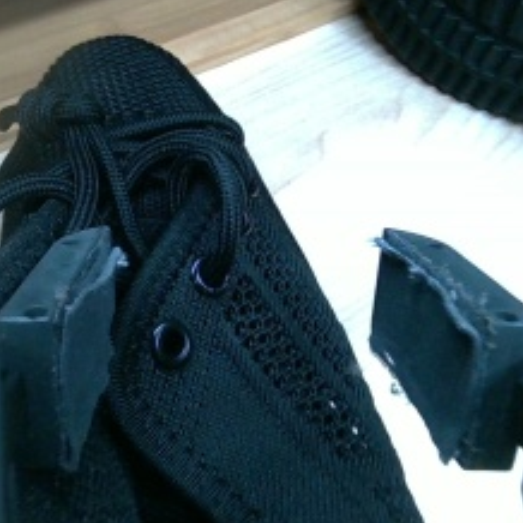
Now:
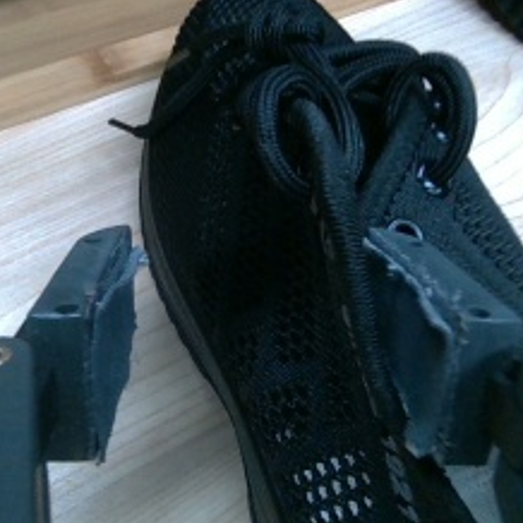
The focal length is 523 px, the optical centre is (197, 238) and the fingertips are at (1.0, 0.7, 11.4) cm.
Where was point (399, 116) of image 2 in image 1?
[181, 205]
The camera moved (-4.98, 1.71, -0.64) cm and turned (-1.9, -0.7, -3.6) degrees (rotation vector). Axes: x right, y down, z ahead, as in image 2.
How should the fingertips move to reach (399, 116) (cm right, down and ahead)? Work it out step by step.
In image 1: (181, 205)
Lens distortion: small
Without the rotation = (181, 205) rotated by (1.9, 0.7, 3.6) degrees = (190, 187)
Disparity in x = 190 − 399 = -209 px
Pixels from centre = 190 − 197 = -7 px
Depth = (focal length × move right − pixels from centre × move ahead) / disparity = (523 × (-4.98) − (-7) × (-0.64)) / (-209) = (-2604.54 − 4.48) / (-209) = -2609.02 / (-209) = 12.5 cm
Right of the camera = (x − centre x) × depth / focal length = (399 − 197) × 12.5 / 523 = 4.8 cm
Down from the camera = (y − centre y) × depth / focal length = (116 − 238) × 12.5 / 523 = -2.9 cm
From the fingertips = (right, down, depth) − fingertips = (4.8, -2.9, 12.5) − (1.0, 0.7, 11.4) = (3.8, -3.6, 1.1) cm
If I closed now, would that point be between the fingertips? no
